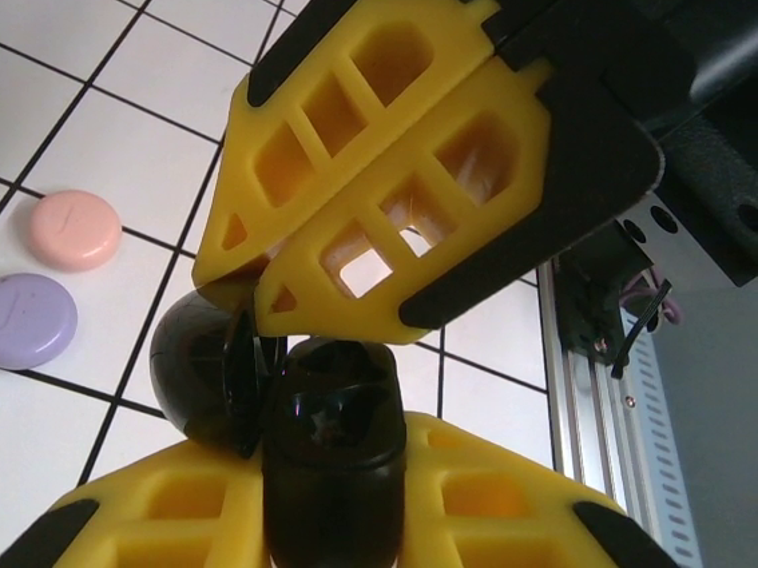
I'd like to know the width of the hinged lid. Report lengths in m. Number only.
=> 0.020
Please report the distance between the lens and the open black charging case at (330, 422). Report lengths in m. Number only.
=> 0.081
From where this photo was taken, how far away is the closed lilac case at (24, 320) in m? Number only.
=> 0.257
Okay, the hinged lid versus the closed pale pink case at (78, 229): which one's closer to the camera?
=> hinged lid
